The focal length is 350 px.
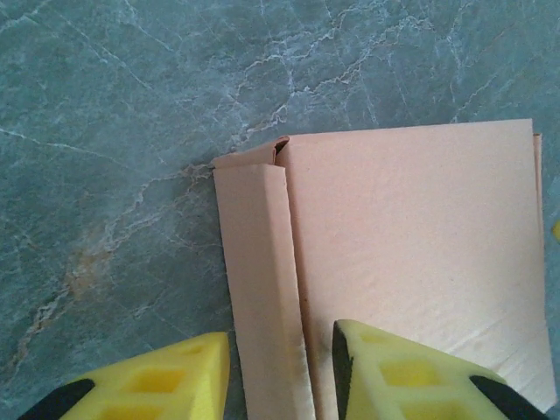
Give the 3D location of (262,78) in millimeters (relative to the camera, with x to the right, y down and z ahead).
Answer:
(-5, -49, 128)

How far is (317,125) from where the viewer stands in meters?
0.14

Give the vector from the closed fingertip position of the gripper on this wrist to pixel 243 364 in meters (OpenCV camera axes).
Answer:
(-0.013, 0.021, 0.031)

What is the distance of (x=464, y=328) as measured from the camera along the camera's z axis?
131 millimetres

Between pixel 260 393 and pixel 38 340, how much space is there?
0.226 feet

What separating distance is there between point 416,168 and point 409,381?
0.07 metres

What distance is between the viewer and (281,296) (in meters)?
0.09

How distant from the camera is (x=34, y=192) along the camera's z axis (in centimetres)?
9.2

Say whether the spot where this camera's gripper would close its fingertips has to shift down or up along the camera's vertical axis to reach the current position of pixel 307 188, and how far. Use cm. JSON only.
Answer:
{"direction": "up", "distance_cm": 4.1}

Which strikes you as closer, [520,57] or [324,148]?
[324,148]

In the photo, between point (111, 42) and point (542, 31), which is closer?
point (111, 42)

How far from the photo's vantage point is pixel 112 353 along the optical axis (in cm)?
10.5

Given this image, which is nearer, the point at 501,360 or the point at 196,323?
the point at 196,323

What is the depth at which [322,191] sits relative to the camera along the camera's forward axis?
9.5 cm

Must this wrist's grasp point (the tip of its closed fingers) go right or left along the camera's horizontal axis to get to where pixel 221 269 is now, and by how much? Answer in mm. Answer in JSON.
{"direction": "left", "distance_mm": 21}

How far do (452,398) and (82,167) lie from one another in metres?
0.10

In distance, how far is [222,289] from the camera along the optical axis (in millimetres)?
124

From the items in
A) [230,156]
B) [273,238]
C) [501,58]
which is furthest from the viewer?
[501,58]

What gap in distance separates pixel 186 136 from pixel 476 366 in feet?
0.33

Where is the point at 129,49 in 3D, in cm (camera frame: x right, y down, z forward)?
(-4.4, -4.9, 10.3)

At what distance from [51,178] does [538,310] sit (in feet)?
0.68

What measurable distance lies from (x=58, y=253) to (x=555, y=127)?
0.34 meters

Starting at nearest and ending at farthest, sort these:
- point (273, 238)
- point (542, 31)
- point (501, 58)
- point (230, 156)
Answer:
point (273, 238) → point (230, 156) → point (501, 58) → point (542, 31)

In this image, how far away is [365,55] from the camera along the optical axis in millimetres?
155

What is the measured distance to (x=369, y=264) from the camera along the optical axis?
0.10 m

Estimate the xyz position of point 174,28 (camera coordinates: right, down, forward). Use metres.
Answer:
(-0.032, -0.059, 0.110)

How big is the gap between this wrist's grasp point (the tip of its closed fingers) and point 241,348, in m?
0.04
